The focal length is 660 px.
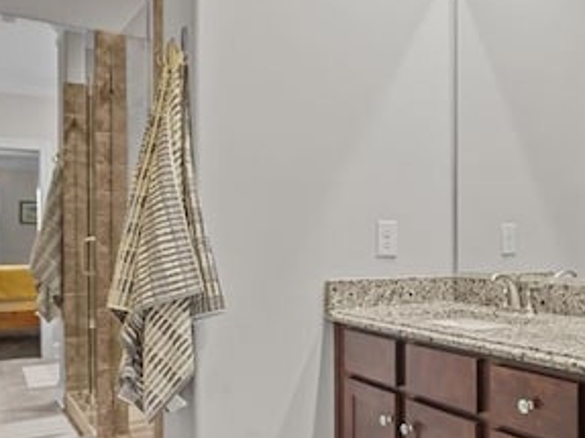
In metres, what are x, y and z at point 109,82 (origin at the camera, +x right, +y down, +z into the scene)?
(-0.88, -0.67, 3.46)

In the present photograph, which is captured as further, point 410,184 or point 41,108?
point 41,108

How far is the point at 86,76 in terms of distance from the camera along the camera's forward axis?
3595mm

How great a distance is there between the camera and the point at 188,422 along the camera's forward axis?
82.8 inches

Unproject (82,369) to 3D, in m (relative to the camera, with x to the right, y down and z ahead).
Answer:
(-1.06, 0.79, 3.60)

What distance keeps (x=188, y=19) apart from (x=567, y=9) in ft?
4.08

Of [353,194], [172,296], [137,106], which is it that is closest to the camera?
[172,296]

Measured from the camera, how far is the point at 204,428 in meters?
2.05

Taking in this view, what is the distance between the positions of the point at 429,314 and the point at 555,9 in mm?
1143

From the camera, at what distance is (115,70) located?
346 centimetres

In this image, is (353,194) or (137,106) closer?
(353,194)

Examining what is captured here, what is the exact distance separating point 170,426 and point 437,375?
1.01 meters

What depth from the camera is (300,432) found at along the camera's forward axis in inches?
86.8

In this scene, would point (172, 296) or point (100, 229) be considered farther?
point (100, 229)

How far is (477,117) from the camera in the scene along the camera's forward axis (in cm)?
242

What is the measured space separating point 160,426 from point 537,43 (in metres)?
1.93

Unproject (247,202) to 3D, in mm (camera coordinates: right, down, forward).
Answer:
(-130, -49, 2114)

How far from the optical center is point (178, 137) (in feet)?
6.77

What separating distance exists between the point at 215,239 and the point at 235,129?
0.35 m

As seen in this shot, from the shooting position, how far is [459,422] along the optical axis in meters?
1.64

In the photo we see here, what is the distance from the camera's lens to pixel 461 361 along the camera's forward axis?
5.36 ft

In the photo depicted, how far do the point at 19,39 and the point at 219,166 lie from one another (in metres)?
2.00

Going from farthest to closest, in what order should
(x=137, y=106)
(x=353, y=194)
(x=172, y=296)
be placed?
(x=137, y=106)
(x=353, y=194)
(x=172, y=296)
